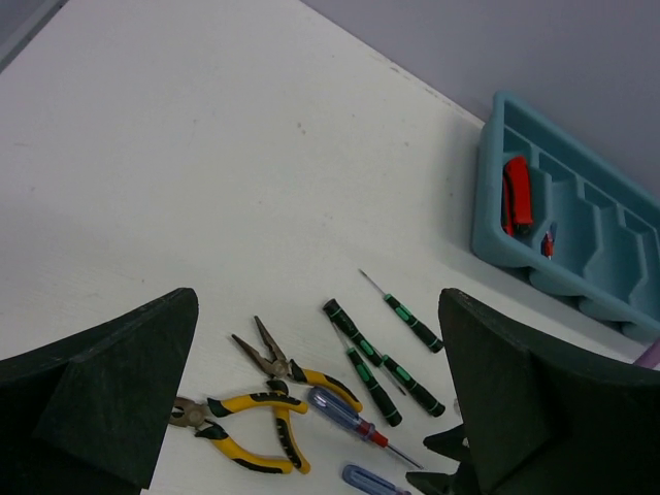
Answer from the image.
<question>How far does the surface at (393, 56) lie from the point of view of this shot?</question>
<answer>Its depth is about 27.1 inches.</answer>
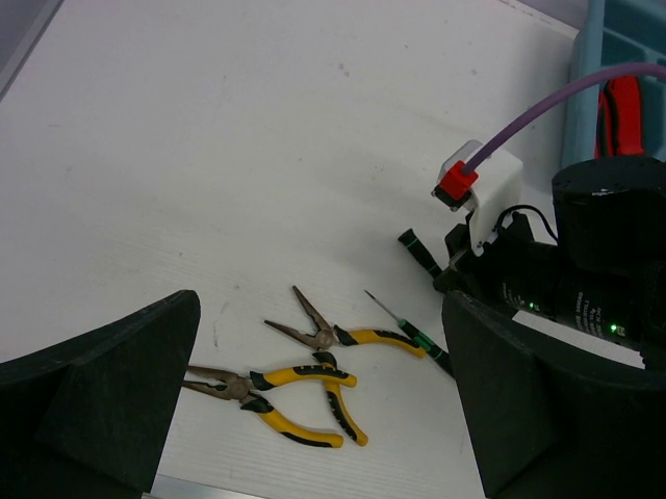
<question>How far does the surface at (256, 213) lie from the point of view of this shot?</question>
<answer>Its depth is about 16.2 inches.</answer>
